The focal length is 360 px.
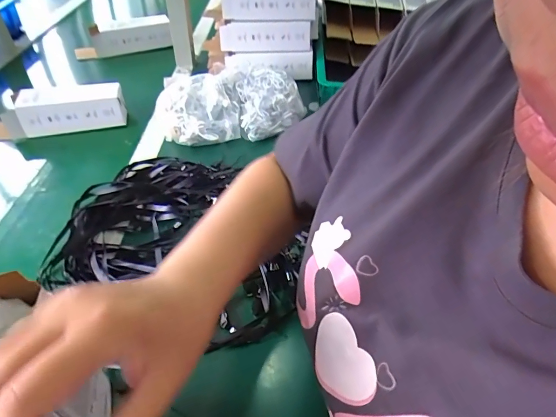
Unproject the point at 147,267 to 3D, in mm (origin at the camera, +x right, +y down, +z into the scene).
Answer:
(-160, 73, 446)

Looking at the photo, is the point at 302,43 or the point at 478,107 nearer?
the point at 478,107

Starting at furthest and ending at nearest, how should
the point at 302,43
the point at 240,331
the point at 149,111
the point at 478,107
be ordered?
1. the point at 149,111
2. the point at 302,43
3. the point at 240,331
4. the point at 478,107

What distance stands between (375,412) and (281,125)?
1.831 ft

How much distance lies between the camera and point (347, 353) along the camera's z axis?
228mm

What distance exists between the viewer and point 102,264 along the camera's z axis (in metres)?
0.461

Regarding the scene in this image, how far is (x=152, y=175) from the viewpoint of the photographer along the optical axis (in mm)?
573

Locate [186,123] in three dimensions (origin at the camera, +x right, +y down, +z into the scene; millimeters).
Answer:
(-160, -150, 638)

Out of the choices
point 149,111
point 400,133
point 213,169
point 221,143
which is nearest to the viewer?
point 400,133

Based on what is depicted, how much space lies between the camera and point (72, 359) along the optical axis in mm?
155

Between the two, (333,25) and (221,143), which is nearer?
(221,143)

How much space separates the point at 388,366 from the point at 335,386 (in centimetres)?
4.6

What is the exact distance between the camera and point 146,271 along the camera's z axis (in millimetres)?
447

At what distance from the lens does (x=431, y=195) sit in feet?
0.687

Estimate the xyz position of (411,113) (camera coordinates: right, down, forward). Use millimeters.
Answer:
(87, -62, 237)

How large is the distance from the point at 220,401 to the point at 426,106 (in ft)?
1.121

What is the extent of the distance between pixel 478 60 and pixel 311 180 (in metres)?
0.162

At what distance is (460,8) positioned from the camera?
0.221 meters

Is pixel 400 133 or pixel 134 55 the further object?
pixel 134 55

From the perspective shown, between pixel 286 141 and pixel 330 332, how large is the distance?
211 millimetres

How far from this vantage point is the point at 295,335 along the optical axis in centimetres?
42.8

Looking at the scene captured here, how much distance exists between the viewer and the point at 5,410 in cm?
14.3

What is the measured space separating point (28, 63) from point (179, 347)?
1.082 metres
